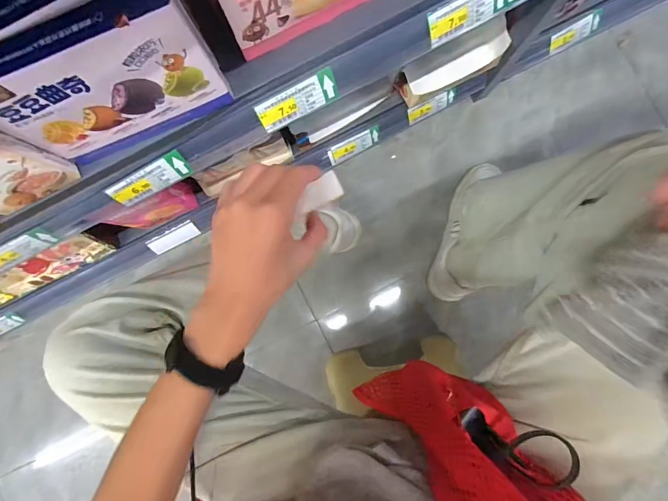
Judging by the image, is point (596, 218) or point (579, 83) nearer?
point (596, 218)

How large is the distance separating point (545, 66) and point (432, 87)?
35.7 cm

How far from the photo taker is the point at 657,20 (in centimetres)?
81.0

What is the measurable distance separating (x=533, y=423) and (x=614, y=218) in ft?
0.68

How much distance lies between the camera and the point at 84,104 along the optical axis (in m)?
0.31

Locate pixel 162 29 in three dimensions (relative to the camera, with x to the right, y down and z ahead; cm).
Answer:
(-12.9, -16.6, 27.5)

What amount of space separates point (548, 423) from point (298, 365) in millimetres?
559

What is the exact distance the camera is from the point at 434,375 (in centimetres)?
41.0

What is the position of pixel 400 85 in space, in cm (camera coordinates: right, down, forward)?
(10.9, -27.4, 62.6)

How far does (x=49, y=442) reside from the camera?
0.86 metres

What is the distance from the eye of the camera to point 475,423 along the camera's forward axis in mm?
351

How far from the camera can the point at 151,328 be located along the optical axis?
17.20 inches

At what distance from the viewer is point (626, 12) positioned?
0.72 meters

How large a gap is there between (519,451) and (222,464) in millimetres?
312

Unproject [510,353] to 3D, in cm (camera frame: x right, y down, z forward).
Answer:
(17.7, 10.5, 37.9)

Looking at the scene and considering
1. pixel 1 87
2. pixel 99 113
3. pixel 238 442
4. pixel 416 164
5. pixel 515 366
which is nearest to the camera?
pixel 1 87

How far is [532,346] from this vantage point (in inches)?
13.70

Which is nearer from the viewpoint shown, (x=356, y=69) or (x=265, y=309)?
(x=265, y=309)

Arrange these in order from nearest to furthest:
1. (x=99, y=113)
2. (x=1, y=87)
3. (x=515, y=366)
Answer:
(x=1, y=87), (x=99, y=113), (x=515, y=366)

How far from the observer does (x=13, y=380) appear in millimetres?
856

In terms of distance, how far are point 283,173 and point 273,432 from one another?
0.30 metres

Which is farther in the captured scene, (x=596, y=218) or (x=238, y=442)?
(x=238, y=442)

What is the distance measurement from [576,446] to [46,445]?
108.9 cm
